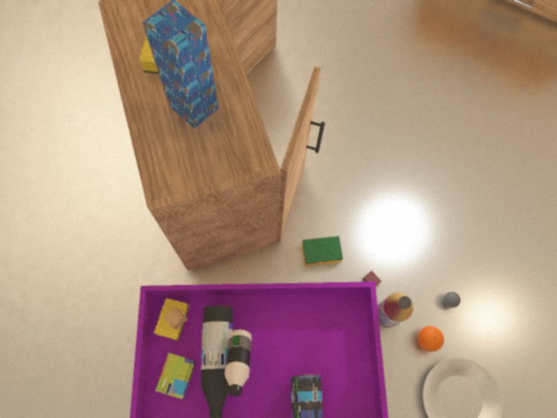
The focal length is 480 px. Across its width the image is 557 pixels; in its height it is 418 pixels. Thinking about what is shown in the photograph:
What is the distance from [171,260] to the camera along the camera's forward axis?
51.65 inches

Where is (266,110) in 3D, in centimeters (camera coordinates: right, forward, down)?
(-3.7, 149.5, -31.0)

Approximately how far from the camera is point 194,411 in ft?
3.846

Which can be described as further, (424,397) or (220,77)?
(424,397)

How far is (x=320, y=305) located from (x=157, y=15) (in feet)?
2.720

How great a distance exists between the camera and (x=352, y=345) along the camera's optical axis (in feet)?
4.066

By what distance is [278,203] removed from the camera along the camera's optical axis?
104.7 cm

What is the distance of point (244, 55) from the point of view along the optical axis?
56.93 inches

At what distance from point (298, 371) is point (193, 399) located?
0.881 ft

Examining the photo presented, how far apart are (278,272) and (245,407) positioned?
351 mm

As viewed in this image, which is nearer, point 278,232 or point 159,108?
point 159,108

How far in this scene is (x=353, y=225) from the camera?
1.362 meters

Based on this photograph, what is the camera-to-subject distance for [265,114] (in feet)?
4.887

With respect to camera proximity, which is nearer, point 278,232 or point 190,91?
point 190,91

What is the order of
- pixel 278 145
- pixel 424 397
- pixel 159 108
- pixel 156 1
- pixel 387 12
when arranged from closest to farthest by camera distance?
pixel 159 108 → pixel 156 1 → pixel 424 397 → pixel 278 145 → pixel 387 12

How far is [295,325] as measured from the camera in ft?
4.114

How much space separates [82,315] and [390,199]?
90.8 cm

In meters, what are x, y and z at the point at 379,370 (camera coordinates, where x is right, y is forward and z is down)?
(0.245, 1.149, 0.389)

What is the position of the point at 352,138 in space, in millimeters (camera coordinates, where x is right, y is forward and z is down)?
(229, 1466, -216)

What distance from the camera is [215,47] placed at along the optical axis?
1.011 meters

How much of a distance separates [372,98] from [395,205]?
14.54 inches

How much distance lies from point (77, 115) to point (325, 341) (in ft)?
3.288

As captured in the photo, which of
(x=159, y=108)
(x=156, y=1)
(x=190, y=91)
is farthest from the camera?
(x=156, y=1)
